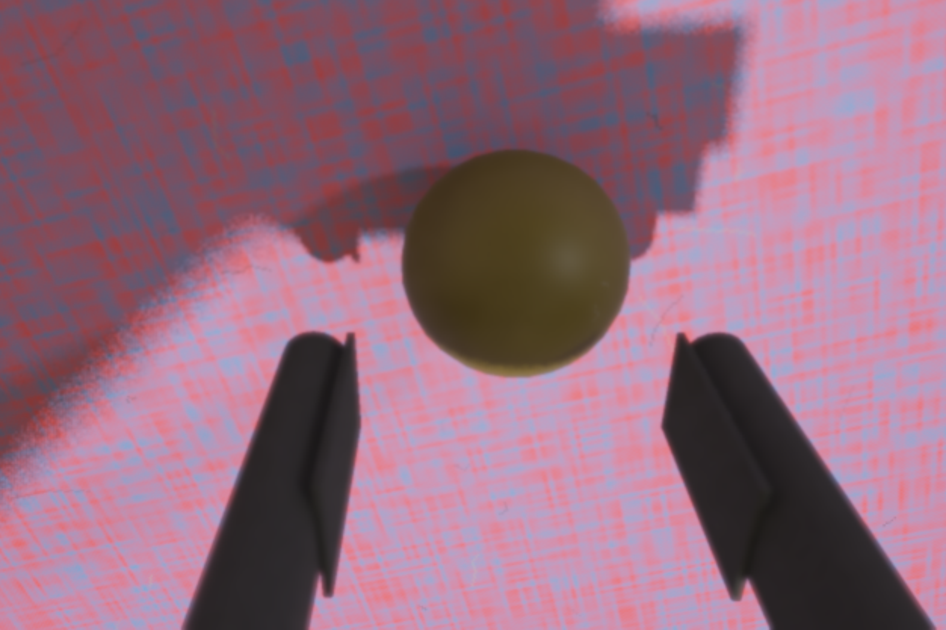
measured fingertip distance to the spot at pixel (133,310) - 3 inches
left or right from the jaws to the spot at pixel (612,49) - right
